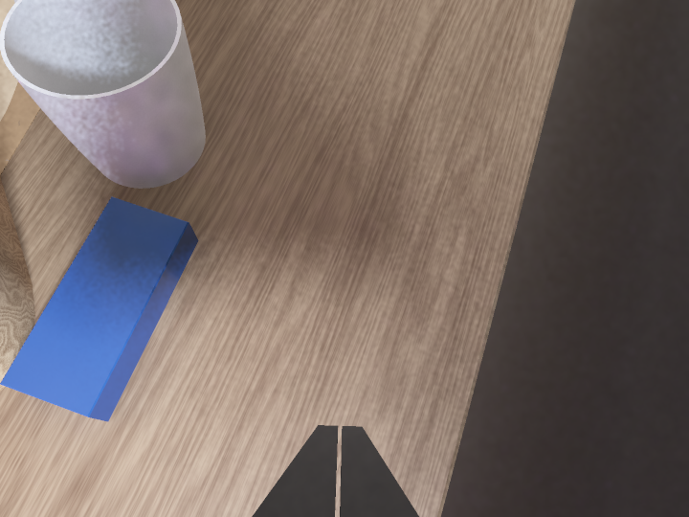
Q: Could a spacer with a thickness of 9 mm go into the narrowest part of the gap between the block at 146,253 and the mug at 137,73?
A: yes
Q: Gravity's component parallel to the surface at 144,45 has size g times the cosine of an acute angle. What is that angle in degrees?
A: 4 deg
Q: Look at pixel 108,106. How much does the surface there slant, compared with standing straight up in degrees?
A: 1 deg
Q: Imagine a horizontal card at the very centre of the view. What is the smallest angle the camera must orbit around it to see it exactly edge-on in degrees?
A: 67 deg
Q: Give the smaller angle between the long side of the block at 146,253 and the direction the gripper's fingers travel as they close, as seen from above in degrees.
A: 73 deg
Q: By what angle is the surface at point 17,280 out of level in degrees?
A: 90 deg
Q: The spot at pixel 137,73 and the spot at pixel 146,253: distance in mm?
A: 109 mm
